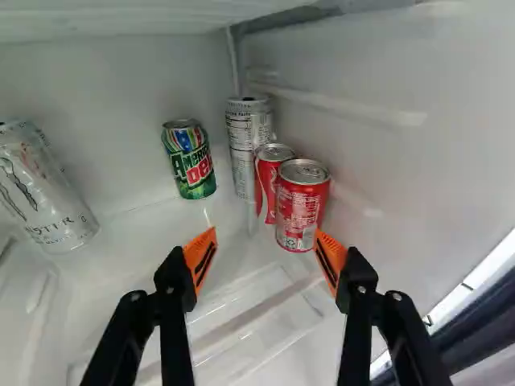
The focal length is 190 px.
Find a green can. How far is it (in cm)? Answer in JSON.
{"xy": [189, 161], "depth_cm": 28.4}
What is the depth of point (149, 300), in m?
0.116
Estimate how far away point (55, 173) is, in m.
0.209
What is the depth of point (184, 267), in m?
0.126
